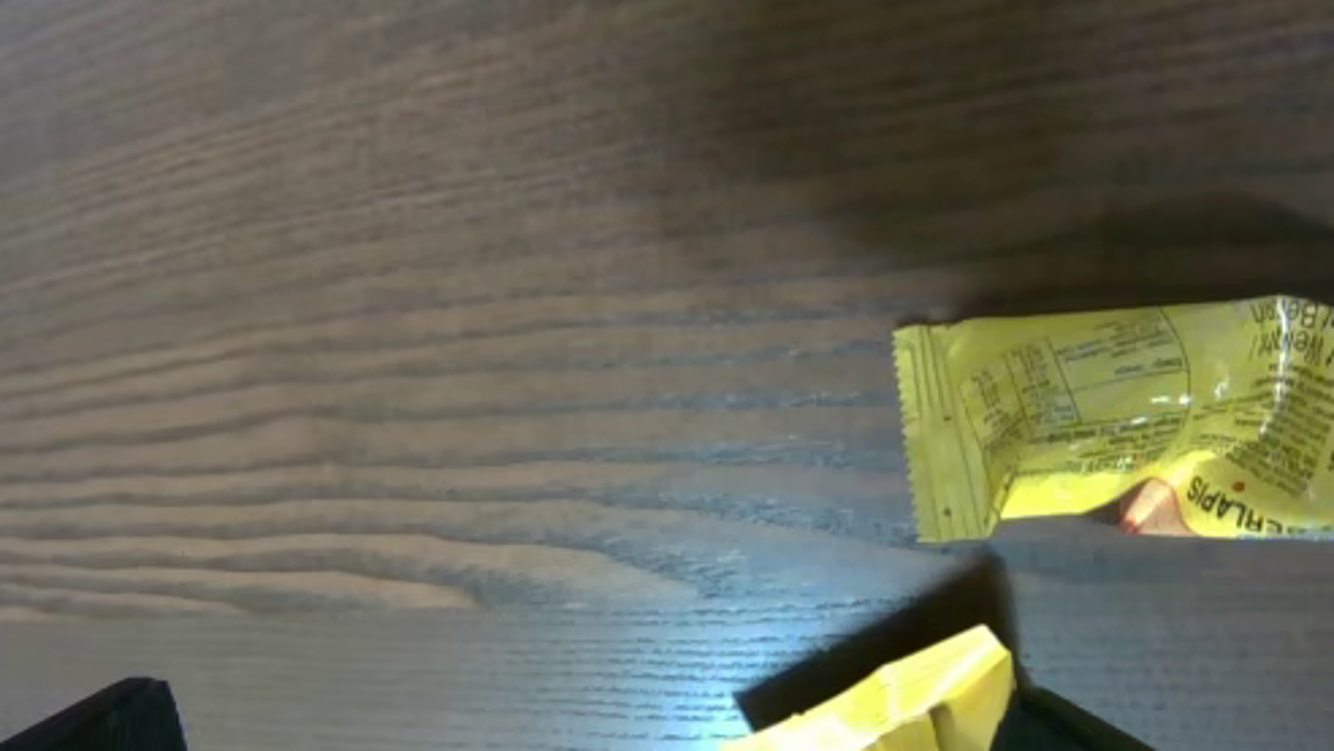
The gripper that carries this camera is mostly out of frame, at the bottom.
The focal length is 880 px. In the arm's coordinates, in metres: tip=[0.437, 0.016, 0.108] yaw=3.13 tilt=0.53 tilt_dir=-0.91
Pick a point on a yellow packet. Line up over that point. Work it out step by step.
Yellow packet: pixel (1251, 405)
Spot straight below the gripper: (744, 540)
Offset right in the image ~ 0.090 m
Offset up in the image ~ 0.034 m
Image right, in the arm's axes = (cos(yaw), sin(yaw)) = (cos(3.13), sin(3.13)) = (-1.000, 0.012)
Image up, in the arm's axes = (-sin(yaw), cos(yaw)) = (-0.012, -1.000)
Move = offset right * image right + offset up * image up = 0.090 * (-1.000, 0.012) + 0.034 * (-0.012, -1.000) = (-0.090, -0.033) m
Target = tip + move = (0.437, 0.016) + (-0.090, -0.033) = (0.347, -0.017) m
Length of the move = sqrt((-0.090)**2 + (-0.033)**2) = 0.096 m
Already lined up (within 0.02 m)? 0.096 >= 0.02, so no
